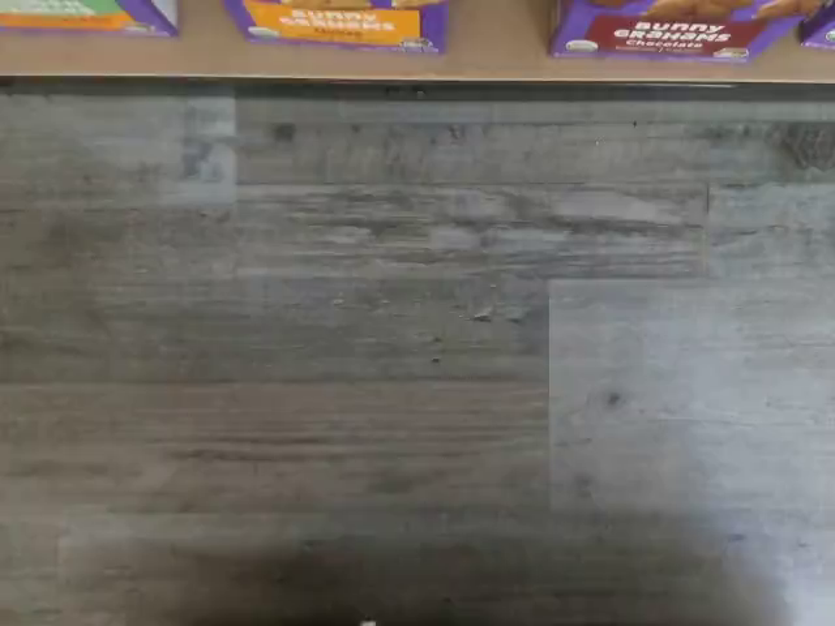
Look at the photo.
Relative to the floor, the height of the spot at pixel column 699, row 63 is 7.4 centimetres.
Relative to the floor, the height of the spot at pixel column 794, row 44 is 7.0 centimetres.
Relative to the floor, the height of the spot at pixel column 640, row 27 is 13.4 centimetres.
